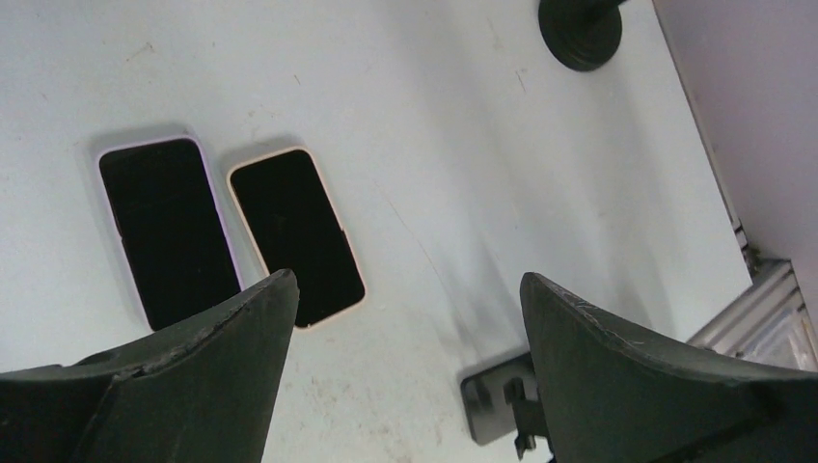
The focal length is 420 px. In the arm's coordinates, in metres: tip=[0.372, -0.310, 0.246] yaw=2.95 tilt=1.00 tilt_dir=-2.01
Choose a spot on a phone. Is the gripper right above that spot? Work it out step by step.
Phone: pixel (166, 216)
Where the gripper would land: (315, 271)
Gap right in the picture ≈ -0.115 m
Gap up in the picture ≈ 0.043 m
Picture right, in the arm's axes = (cos(yaw), sin(yaw)) = (cos(2.95), sin(2.95)) = (-0.982, 0.190)
Picture up, in the arm's axes = (-sin(yaw), cos(yaw)) = (-0.190, -0.982)
Move = gap right × picture right + gap up × picture up = -0.115 × (-0.982, 0.190) + 0.043 × (-0.190, -0.982) = (0.105, -0.064) m
Goal = tip + move = (0.372, -0.310) + (0.105, -0.064) = (0.477, -0.374) m
Distance to move = √(0.105² + (-0.064)²) = 0.123 m
Lined up (within 0.02 m)? 0.123 ≥ 0.02, so no
